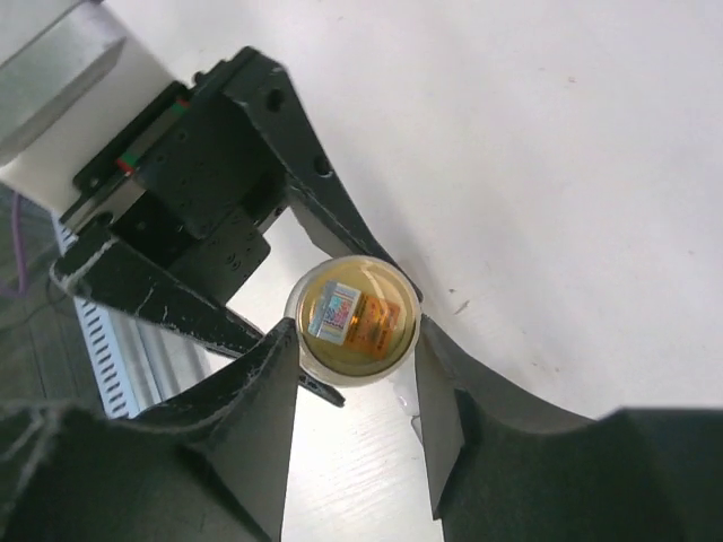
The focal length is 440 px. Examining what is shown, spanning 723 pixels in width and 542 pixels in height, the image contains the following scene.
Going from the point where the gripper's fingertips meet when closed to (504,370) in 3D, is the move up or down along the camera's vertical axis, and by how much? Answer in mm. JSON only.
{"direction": "down", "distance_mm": 59}

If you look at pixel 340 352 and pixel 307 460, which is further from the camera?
pixel 307 460

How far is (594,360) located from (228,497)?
1.090 ft

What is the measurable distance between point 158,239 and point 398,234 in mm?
246

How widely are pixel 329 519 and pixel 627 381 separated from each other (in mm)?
259

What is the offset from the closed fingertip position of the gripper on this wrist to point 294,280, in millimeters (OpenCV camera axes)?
(-63, -12, 260)

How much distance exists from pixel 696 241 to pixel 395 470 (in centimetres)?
29.2

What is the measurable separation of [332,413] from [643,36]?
1.357 feet

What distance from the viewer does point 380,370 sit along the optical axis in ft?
0.449

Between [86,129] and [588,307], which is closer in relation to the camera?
[86,129]

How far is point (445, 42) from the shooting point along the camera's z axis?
414 millimetres

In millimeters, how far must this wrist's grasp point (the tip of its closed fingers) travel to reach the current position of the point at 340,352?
17

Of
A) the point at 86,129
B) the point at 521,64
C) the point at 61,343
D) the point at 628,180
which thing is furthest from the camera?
the point at 61,343

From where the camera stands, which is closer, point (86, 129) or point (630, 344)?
point (86, 129)

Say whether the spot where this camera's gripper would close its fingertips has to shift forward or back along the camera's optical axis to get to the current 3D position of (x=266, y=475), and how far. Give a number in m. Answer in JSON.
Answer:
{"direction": "back", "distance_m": 0.060}

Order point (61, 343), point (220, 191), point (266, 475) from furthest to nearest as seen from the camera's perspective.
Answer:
1. point (61, 343)
2. point (220, 191)
3. point (266, 475)

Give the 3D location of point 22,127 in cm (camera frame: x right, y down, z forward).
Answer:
(-7.6, -3.3, 9.7)

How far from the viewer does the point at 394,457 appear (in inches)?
14.06

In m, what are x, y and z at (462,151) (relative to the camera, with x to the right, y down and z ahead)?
(0.088, -0.108, 0.389)

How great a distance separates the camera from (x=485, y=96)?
39.3 cm

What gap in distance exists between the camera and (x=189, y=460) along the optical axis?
0.051 meters

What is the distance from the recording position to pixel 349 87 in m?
0.432

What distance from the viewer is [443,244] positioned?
379 mm

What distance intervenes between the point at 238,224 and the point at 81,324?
377 millimetres

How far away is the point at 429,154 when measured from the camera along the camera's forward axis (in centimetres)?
39.7

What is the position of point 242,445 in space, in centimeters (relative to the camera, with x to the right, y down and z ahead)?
(-2.0, 2.8, 7.1)

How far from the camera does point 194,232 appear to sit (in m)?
0.176
